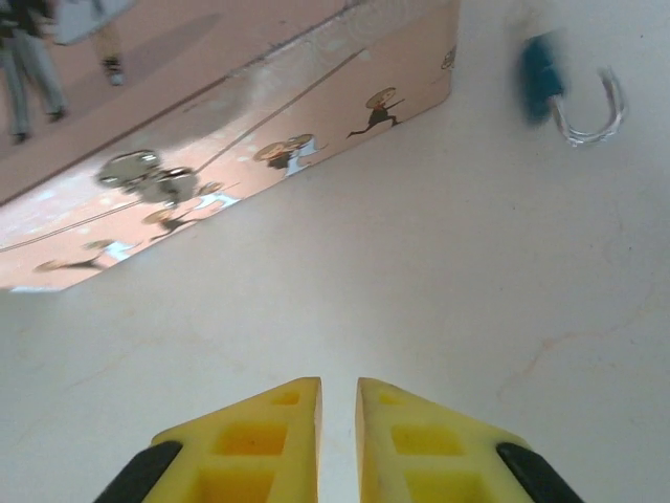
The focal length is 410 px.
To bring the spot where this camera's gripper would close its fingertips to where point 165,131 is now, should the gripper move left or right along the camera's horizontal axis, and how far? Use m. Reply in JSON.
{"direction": "left", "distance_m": 0.052}

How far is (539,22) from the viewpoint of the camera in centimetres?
18.0

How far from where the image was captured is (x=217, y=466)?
0.059 m

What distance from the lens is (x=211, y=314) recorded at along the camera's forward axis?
0.202 m

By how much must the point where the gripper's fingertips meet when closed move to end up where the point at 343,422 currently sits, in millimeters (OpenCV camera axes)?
(3, 42, 88)

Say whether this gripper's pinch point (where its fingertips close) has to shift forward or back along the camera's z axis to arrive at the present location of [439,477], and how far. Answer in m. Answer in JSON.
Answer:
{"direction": "back", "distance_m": 0.035}

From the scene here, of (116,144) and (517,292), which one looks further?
(517,292)

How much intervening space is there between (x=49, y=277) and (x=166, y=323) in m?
0.059

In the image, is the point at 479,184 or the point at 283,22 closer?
the point at 283,22

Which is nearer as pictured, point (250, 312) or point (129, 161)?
point (129, 161)

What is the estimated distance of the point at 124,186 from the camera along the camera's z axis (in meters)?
0.144

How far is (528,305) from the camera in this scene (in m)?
0.169

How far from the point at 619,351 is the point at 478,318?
54 millimetres

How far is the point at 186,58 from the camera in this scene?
0.119 metres

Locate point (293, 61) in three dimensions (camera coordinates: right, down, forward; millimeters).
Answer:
(-11, -55, 118)

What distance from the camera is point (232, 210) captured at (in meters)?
0.205

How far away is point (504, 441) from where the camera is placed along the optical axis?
65 mm

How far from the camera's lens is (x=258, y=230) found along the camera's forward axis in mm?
201

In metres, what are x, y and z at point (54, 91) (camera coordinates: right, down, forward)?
(-0.089, -0.051, 0.130)

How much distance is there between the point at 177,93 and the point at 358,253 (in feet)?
0.332

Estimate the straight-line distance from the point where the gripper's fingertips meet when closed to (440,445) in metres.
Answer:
0.028

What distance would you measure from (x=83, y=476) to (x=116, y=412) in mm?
38

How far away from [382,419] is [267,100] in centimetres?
10.2

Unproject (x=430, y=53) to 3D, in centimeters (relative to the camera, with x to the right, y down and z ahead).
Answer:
(3.4, -6.9, 14.3)

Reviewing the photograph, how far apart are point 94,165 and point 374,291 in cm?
11.8
